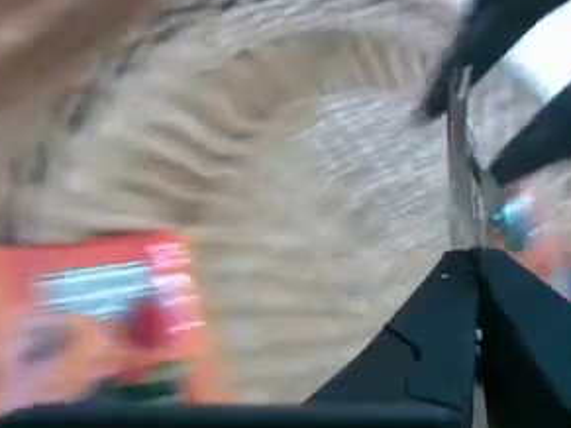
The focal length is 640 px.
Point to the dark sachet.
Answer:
(462, 228)

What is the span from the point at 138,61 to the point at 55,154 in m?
0.051

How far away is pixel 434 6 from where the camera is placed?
0.366 m

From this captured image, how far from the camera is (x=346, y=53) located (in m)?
0.314

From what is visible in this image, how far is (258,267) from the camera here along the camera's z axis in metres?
0.248

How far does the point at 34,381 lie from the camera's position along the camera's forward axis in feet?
0.651

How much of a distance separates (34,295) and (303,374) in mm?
93

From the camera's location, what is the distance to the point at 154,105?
254mm

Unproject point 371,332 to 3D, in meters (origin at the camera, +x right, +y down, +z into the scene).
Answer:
(0.036, 0.049, 0.262)

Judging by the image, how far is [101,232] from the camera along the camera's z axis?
227 mm

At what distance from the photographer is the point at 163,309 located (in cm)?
22.3

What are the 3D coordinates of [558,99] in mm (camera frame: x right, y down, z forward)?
(122, -51, 266)

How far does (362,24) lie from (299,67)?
54 millimetres

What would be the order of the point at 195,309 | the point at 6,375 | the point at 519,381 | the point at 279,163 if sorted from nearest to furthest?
the point at 519,381 < the point at 6,375 < the point at 195,309 < the point at 279,163

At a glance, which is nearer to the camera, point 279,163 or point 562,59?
point 279,163

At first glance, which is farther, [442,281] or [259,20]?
[259,20]

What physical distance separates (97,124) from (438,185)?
0.160 m

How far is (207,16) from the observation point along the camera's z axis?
0.923ft
